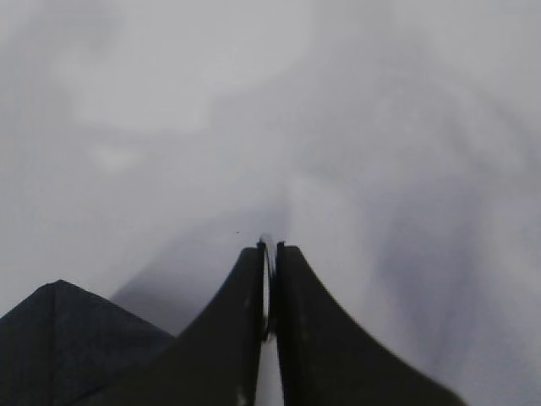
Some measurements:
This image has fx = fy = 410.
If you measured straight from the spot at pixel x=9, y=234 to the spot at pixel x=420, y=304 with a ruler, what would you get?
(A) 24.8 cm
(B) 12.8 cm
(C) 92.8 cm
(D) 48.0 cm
(A) 24.8 cm

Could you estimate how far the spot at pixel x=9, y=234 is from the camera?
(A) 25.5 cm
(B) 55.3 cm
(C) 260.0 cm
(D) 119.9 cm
(A) 25.5 cm

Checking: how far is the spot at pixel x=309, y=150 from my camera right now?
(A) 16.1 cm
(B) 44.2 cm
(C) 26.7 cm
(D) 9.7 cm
(C) 26.7 cm

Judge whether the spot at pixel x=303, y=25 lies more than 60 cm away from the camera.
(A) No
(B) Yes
(A) No

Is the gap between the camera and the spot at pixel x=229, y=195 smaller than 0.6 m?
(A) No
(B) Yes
(B) Yes

